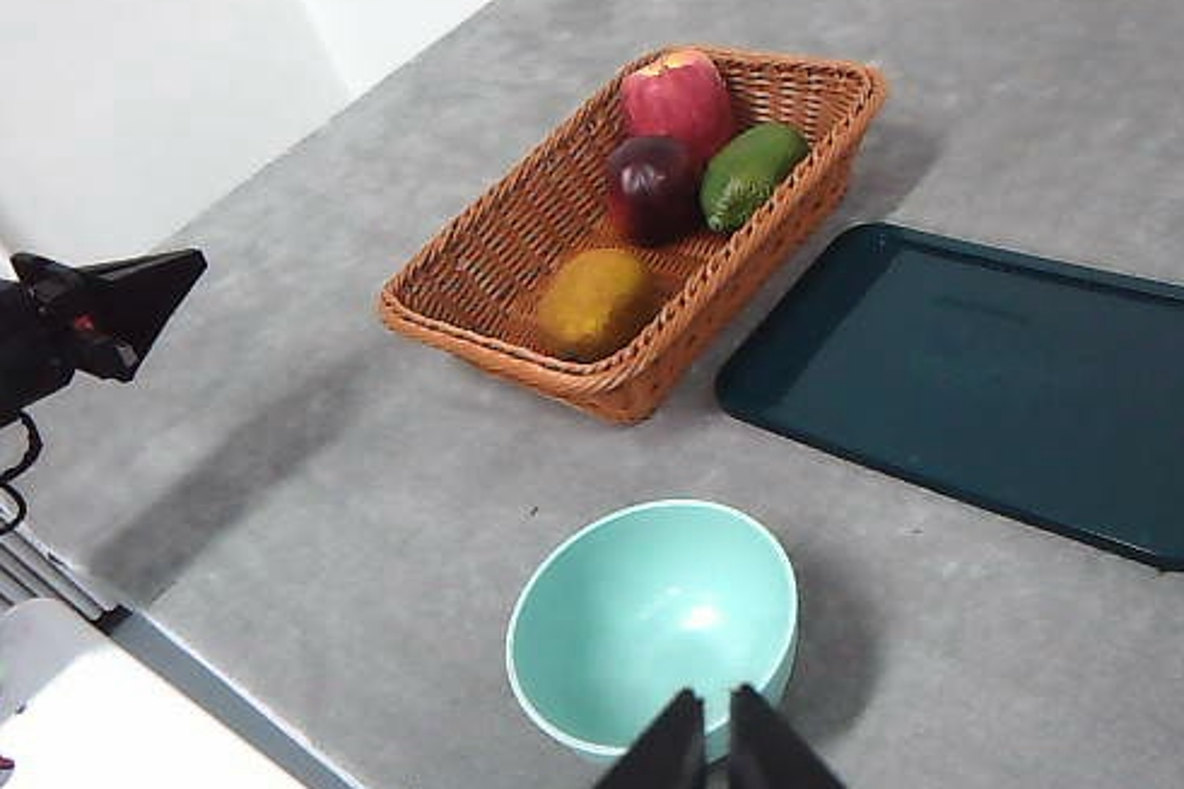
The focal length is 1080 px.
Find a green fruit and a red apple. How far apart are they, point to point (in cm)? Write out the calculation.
Green fruit: at (743, 174), depth ≈ 61.8 cm
Red apple: at (673, 97), depth ≈ 66.6 cm
Offset in the image plane ≈ 7.3 cm
Depth offset = 66.6 − 61.8 = 4.8 cm
Total distance = √(offset in the image plane² + depth offset²) = √(7.3² + 4.8²) = 8.7 cm
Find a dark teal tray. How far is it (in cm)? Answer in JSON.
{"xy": [1117, 411], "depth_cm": 50.7}
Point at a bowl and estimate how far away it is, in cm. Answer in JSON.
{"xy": [669, 597], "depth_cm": 47.6}
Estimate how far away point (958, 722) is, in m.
0.428
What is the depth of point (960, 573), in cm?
47.4
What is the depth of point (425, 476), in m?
0.599
